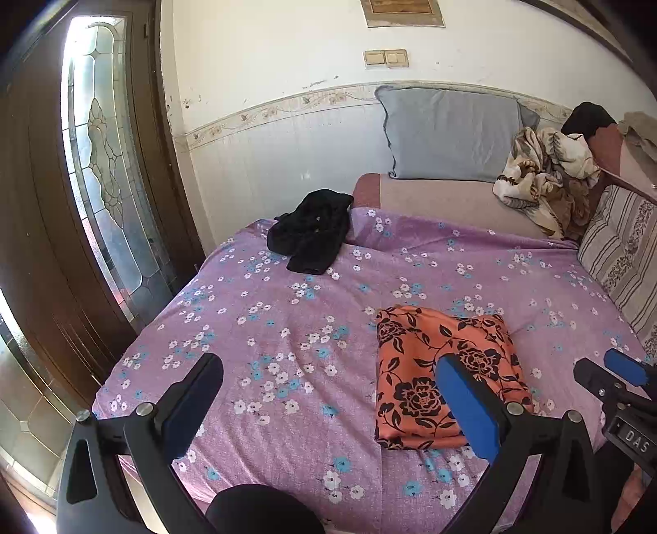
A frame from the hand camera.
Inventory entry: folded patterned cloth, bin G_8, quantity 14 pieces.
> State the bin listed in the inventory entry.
Bin G_8
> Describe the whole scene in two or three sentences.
A bed or sofa bed covered with a purple floral sheet fills the middle of the view, with a folded orange cloth and a black cloth lying on it. Pillows and a heap of fabrics sit at the back and right, against a pale wall with a decorative border. On the left is dark wood with decorative leaded glass, and black robot grippers reach in from the bottom and right.
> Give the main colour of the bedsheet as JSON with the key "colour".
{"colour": "purple"}
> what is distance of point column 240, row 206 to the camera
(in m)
1.155 m.
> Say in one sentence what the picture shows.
Robot grippers reach over a bed with a purple floral sheet, on which lie a folded orange and black patterned cloth and a crumpled black cloth.
